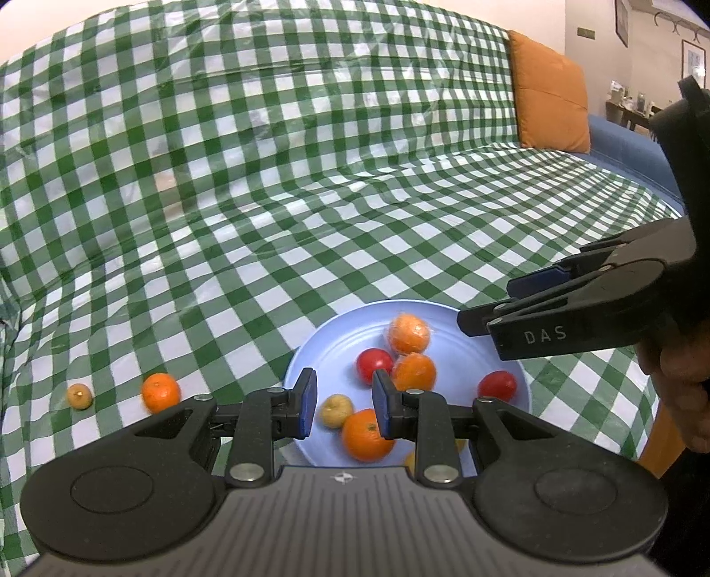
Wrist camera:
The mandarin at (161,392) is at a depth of 24.1 cm.
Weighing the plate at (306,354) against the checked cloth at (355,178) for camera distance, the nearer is the plate.
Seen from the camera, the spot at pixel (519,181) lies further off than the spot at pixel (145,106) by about 28.4 cm.
